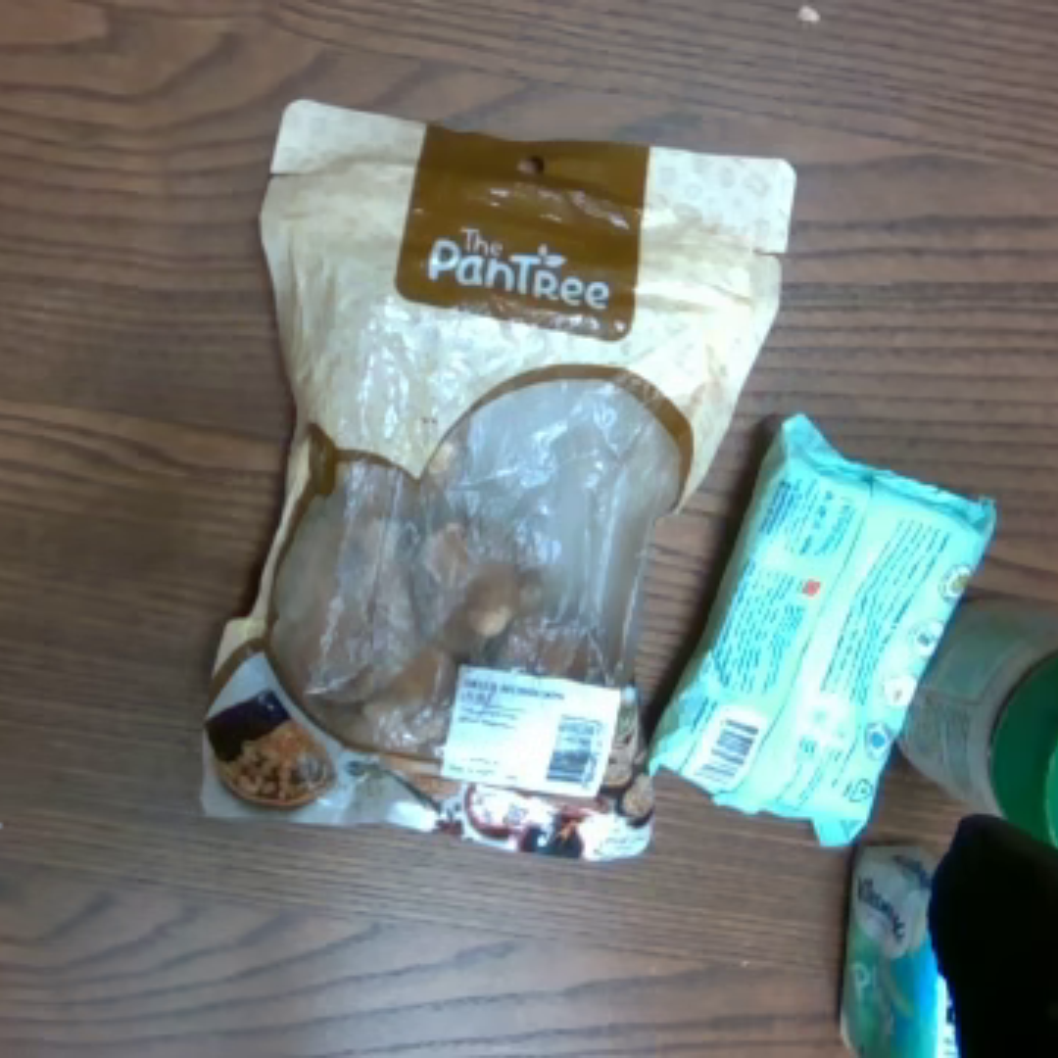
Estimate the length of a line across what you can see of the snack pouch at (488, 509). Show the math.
Physical span ≈ 21.4 cm
Endpoints: (448, 829), (534, 144)
Span in the image = √((534 − 448)² + (829 − 144)²) = 690 px
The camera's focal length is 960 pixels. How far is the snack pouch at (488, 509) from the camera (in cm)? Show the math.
Distance from the camera = focal length × physical span / span in the image = 960 × 21.4 / 690 = 29.8 cm
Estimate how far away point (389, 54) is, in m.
0.30
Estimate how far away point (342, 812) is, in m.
0.31
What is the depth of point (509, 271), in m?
0.28
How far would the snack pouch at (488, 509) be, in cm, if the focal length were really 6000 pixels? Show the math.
Distance from the camera = focal length × physical span / span in the image = 6000 × 21.4 / 690 = 186.1 cm
